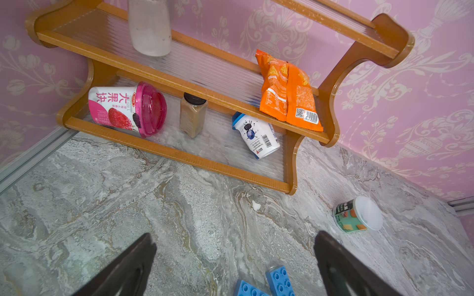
[INFO] fingertips → the rack at pixel (81,26) (cm): 38.5
[INFO] the blue brick at pixel (277,276) alignment move from the tool axis (cm): 7.2 to the right; 22.7 down
[INFO] fingertips to the blue brick at pixel (277,276) along approach axis (cm): 9.6
